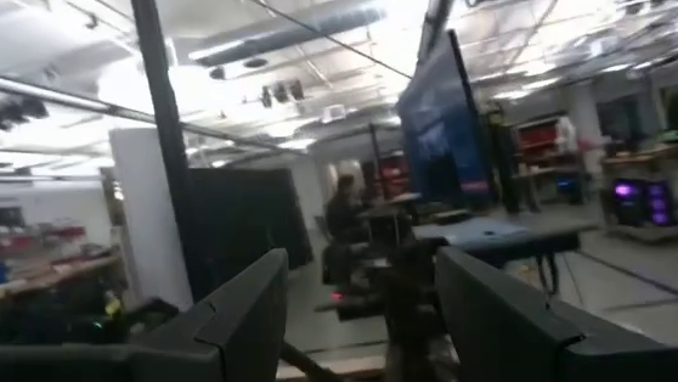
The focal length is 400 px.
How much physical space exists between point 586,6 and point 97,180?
6.001 metres

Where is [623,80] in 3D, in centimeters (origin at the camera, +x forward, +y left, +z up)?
(476.1, -337.9, 130.3)

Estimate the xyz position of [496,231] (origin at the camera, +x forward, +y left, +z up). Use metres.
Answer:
(1.187, -0.468, -0.122)

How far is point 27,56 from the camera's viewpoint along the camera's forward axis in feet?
11.606

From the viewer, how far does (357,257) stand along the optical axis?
1.883ft

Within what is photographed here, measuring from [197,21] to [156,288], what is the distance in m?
2.654

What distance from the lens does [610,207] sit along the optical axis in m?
4.585

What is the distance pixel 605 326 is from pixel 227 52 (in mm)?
4026

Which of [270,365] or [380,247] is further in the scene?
[380,247]

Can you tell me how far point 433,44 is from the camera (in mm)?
3609

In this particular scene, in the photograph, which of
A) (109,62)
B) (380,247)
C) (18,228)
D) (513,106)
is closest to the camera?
(380,247)

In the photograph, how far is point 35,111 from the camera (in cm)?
425.5

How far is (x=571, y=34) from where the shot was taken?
4750mm

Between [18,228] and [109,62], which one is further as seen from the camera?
[18,228]

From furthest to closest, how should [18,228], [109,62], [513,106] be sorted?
[513,106]
[18,228]
[109,62]

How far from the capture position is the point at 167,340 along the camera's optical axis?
5.9 centimetres

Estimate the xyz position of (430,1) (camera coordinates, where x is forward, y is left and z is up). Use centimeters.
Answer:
(315.0, -72.6, 149.6)

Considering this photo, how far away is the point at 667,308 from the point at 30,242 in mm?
5663

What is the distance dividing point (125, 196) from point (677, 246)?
5283 mm

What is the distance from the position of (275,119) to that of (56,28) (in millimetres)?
2462

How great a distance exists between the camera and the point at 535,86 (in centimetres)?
499.0

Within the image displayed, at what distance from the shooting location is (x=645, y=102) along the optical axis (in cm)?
470.9

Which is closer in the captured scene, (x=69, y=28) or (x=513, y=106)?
(x=69, y=28)
